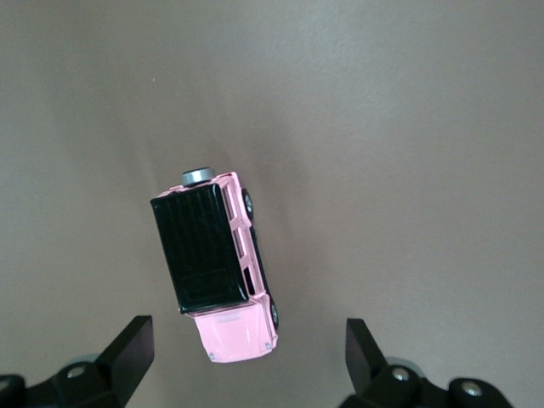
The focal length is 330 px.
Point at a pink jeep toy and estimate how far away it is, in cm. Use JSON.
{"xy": [205, 214], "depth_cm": 17.2}
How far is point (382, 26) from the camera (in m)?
0.216
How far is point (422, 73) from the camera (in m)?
0.217
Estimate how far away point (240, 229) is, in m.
0.184
